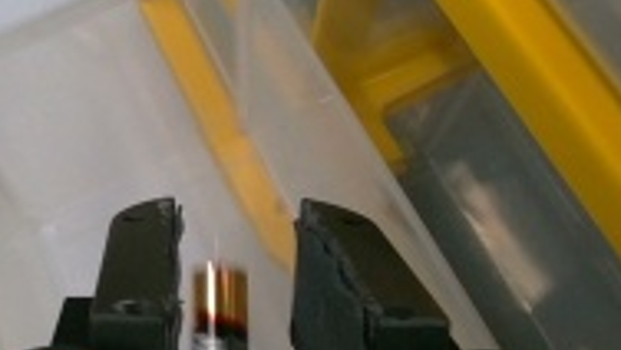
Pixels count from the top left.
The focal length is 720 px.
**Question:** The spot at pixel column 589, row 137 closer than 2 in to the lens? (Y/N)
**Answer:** N.

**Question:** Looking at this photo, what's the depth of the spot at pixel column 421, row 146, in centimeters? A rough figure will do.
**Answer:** 22 cm.

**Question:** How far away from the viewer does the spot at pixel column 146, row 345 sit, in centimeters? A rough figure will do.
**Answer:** 7 cm.

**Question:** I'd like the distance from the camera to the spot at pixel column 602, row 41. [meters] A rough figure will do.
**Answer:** 0.11 m.

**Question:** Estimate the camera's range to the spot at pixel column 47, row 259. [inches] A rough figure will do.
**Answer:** 12 in.

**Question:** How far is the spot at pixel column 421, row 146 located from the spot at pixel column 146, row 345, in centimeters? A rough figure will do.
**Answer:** 15 cm.

